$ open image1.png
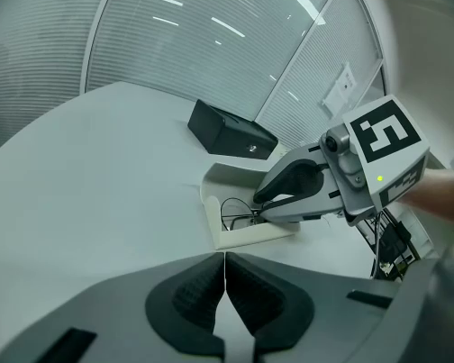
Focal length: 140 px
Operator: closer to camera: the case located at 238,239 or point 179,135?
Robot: case located at 238,239
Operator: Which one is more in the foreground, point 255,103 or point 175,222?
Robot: point 175,222
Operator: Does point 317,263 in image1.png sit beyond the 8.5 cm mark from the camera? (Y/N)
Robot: Y
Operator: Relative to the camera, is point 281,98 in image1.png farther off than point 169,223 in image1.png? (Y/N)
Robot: Y
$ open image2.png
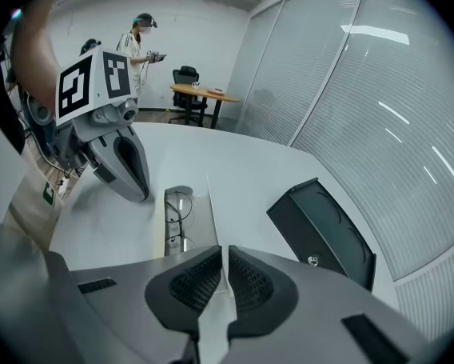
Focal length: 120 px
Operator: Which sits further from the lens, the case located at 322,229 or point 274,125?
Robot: point 274,125
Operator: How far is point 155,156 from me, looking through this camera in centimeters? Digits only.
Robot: 27.1
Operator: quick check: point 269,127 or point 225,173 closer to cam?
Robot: point 225,173
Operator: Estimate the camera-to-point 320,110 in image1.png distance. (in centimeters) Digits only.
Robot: 109.8
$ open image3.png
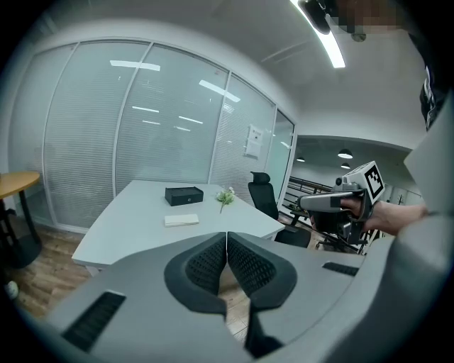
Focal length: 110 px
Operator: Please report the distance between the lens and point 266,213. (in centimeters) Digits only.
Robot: 125.3
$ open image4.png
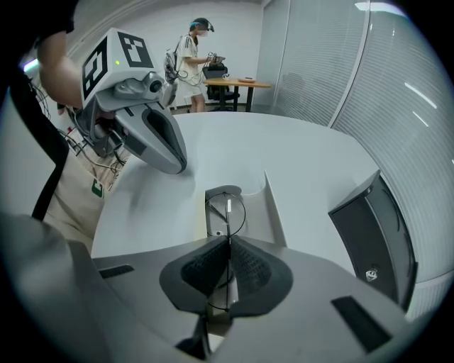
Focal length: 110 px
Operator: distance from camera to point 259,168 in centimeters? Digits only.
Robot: 19.5
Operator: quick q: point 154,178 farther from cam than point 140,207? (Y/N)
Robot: Y
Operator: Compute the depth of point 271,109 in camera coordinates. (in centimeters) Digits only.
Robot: 143.1
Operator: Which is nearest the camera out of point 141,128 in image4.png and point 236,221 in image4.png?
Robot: point 141,128 in image4.png
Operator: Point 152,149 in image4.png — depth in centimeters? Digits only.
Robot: 10.0
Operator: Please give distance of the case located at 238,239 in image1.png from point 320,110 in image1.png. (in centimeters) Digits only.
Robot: 152.2
